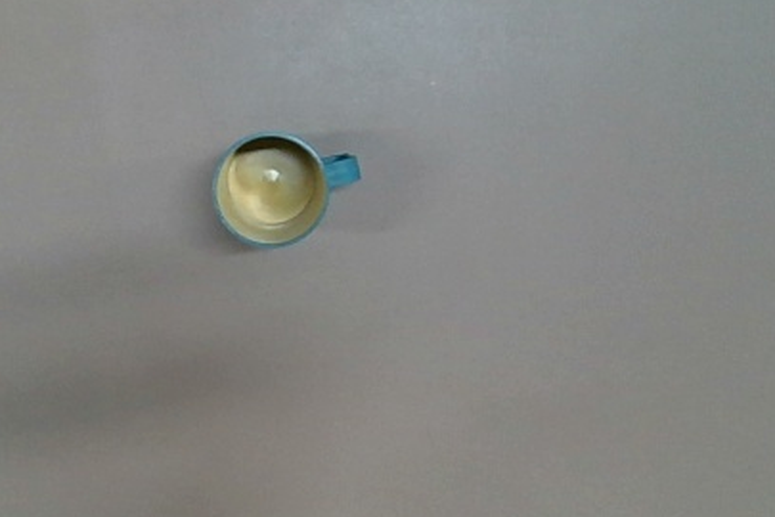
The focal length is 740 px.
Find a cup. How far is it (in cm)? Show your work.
Location: (276, 182)
Endpoints: (215, 190), (332, 190)
Apparent size = 332 − 215 = 117 px
True size ≈ 9.7 cm
Depth = focal length × true size / apparent size = 740 × 9.7 / 117 = 61.4 cm
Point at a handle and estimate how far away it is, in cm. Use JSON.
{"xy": [343, 173], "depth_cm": 57.9}
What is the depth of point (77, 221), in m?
0.624
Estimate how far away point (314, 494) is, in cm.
67.2
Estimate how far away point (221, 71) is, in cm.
59.8
